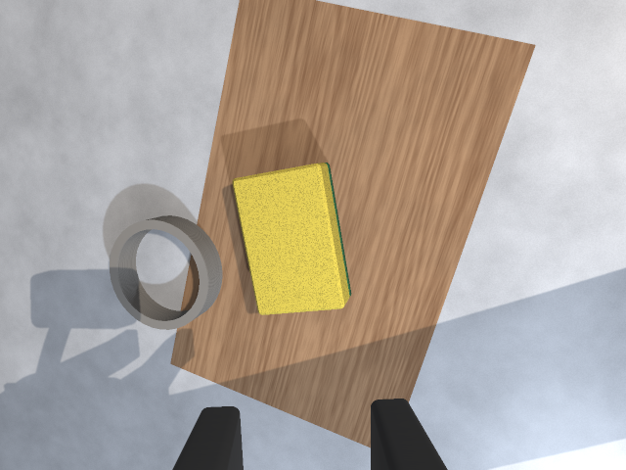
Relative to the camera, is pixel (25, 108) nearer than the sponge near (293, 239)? no
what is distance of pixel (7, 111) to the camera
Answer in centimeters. 39.8cm
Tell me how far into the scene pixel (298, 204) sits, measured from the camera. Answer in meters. 0.308m
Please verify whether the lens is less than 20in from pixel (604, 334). yes
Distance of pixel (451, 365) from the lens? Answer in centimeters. 32.9cm
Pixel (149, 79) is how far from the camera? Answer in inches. 13.9in
